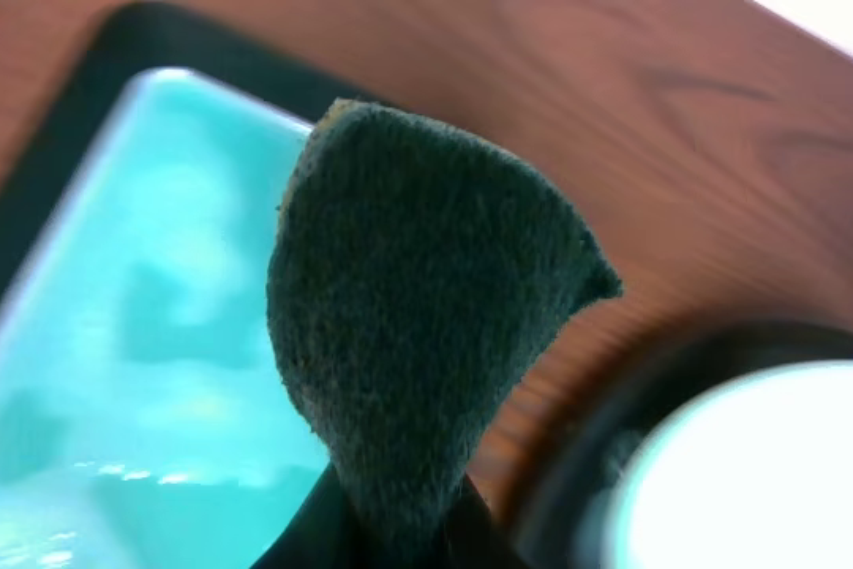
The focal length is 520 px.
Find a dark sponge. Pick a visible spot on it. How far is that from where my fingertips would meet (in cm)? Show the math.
Where the fingertips would meet: pixel (389, 467), depth: about 9.5 cm
Dark sponge: pixel (438, 261), depth: about 7.1 cm
Forward = object depth - fingertip depth = 7.1 - 9.5 = -2.4 cm
Right of the fingertips: about 0.7 cm
Down from the fingertips: about -3.7 cm
Total distance = sqrt(forward^2 + right^2 + down^2) = sqrt((-2.4)^2 + 0.7^2 + (-3.7)^2) = 4.5 cm
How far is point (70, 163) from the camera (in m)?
0.214
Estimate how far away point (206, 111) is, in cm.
23.4
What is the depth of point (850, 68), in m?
0.342
